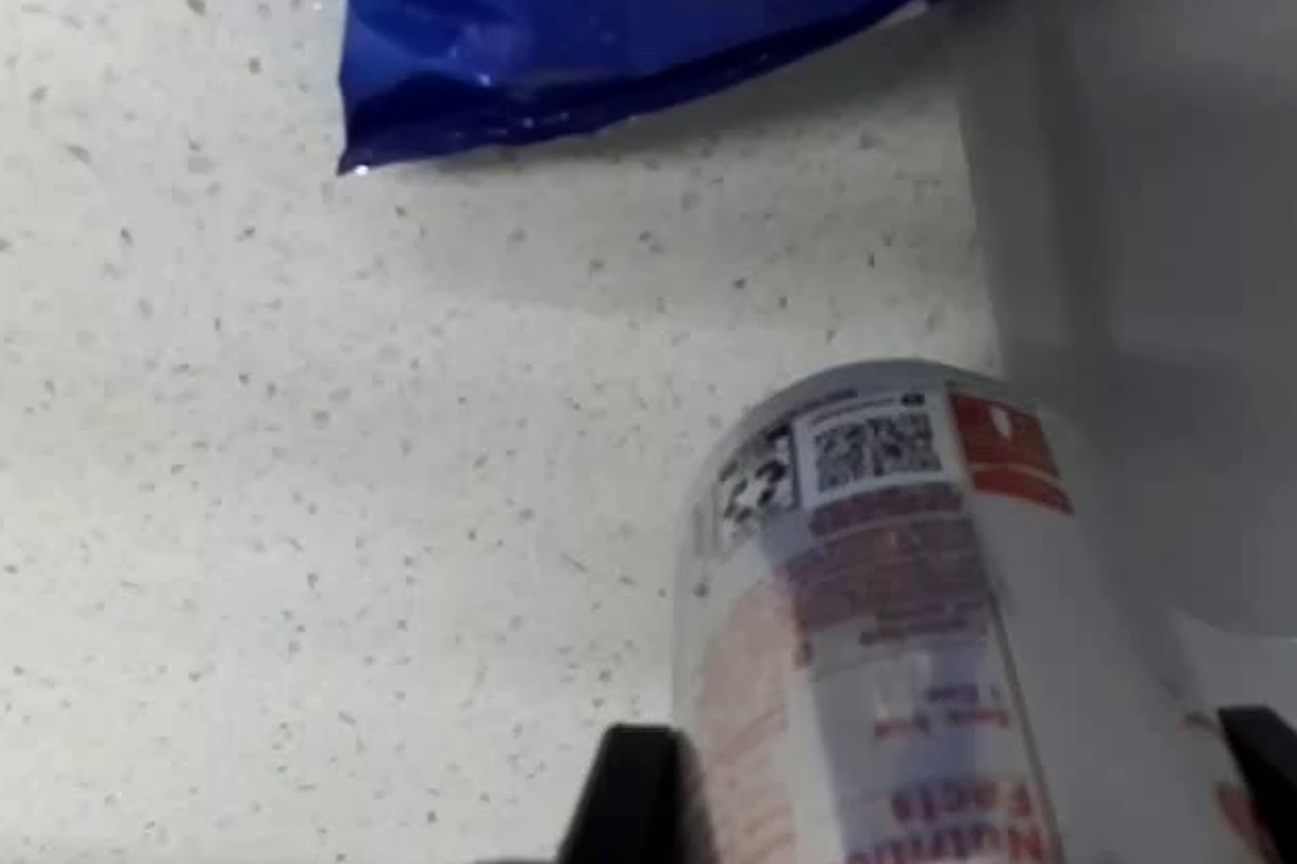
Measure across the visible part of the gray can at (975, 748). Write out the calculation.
Actual size: about 5.1 cm
Edges: (690, 761), (1221, 737)
Size in pixels = sqrt((1221 - 690)^2 + (761 - 737)^2) = 532 px
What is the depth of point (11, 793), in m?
0.34
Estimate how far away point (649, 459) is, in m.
0.29
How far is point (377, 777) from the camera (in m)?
0.34
